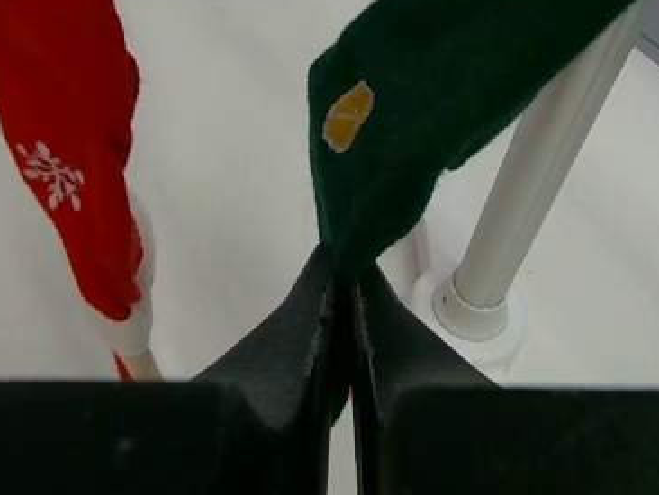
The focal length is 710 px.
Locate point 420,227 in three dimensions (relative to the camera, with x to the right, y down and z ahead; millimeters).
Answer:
(48, -11, 373)

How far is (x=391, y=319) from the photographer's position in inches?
4.13

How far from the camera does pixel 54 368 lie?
314mm

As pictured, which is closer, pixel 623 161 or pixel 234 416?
pixel 234 416

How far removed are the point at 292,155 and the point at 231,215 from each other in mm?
59

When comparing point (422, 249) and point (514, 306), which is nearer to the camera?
point (514, 306)

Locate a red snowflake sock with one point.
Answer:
[31,20]

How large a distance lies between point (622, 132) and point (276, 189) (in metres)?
0.25

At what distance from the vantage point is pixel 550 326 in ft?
1.19

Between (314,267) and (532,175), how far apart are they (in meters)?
0.14

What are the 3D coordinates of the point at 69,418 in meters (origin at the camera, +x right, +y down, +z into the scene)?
(-0.012, 0.008, 0.035)

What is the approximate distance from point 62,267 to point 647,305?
0.30 meters

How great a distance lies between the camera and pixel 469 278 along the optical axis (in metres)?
0.30

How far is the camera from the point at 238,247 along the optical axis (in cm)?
36.7

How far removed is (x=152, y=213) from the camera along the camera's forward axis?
374mm

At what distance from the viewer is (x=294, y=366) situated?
88mm

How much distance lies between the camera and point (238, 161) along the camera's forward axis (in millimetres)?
406

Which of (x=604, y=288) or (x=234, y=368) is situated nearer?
(x=234, y=368)
